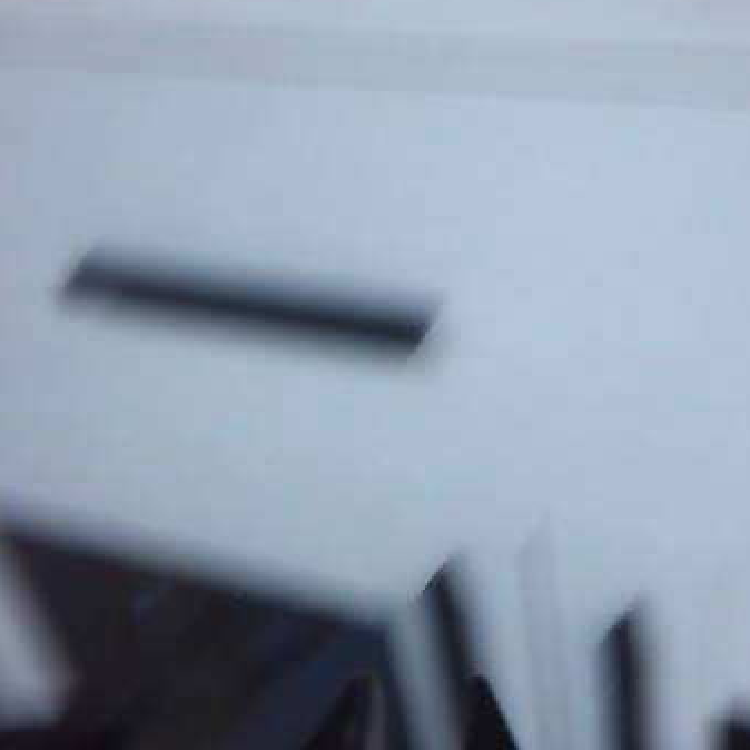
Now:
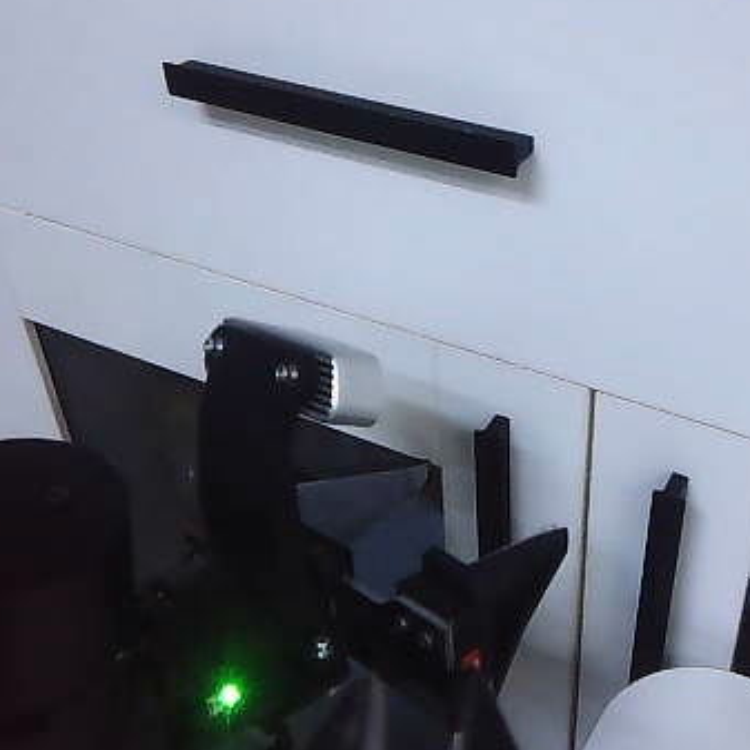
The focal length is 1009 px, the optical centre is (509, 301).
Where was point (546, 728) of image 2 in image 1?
out of view
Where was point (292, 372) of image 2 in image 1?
moved
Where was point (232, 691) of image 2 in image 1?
out of view
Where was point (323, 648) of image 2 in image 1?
out of view
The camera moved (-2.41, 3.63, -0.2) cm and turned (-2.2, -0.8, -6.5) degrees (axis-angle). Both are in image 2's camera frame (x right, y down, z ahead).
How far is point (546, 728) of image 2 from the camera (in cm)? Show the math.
In image 1: out of view, so can't triangulate
Depth by eye ≈ 52.6 cm
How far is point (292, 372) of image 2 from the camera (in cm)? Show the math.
In image 1: it moved, so can't triangulate
Depth by eye ≈ 30.5 cm
